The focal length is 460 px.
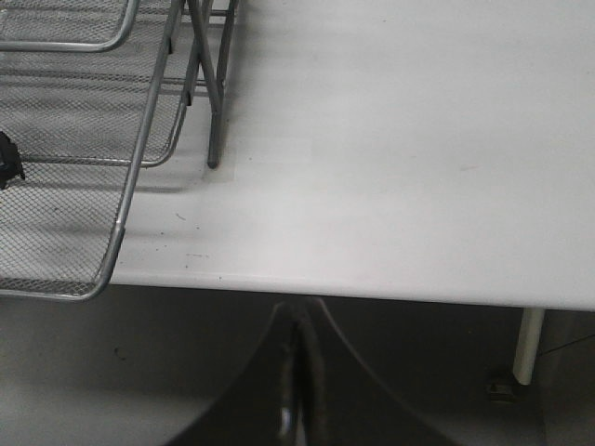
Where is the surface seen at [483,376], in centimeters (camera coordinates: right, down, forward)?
(40.7, 35.4, 99.3)

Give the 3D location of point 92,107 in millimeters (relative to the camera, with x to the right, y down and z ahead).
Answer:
(-204, -106, 466)

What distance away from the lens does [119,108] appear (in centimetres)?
46.4

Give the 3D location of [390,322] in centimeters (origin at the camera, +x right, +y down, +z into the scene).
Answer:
(21.9, 25.2, 104.5)

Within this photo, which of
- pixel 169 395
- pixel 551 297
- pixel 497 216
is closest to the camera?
pixel 551 297

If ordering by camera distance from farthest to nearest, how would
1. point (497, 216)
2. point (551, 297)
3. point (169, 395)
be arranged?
point (169, 395), point (497, 216), point (551, 297)

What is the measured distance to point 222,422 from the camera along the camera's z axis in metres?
0.065

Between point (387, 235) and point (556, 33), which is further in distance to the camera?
point (556, 33)

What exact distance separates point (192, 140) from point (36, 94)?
0.174 meters

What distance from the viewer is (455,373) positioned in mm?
1003

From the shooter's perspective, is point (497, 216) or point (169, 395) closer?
point (497, 216)

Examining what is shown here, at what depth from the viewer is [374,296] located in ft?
1.279

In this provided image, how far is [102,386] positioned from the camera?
40.88 inches

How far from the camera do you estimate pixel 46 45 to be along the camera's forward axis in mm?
300

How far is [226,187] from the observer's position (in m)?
0.434

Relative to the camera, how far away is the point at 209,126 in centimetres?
46.2

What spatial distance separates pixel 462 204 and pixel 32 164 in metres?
0.411

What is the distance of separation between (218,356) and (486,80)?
831mm

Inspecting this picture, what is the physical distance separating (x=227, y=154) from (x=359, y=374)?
1.274 feet

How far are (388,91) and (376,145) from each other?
0.222ft

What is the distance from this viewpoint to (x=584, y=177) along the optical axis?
42.5cm

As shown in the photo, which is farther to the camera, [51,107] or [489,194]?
[51,107]

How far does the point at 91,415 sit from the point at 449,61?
3.307 ft
